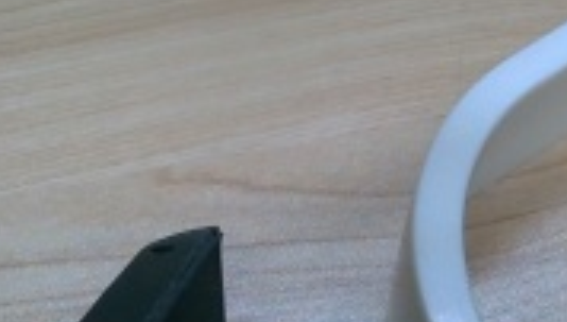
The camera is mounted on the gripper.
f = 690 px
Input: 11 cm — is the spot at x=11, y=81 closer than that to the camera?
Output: Nope
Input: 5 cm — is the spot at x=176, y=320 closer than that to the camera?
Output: Nope
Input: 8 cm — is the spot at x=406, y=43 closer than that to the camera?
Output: Nope
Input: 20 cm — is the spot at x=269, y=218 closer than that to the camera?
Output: Yep
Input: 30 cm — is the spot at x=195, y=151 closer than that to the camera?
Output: Yep
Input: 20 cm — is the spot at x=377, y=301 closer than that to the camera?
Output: Yep
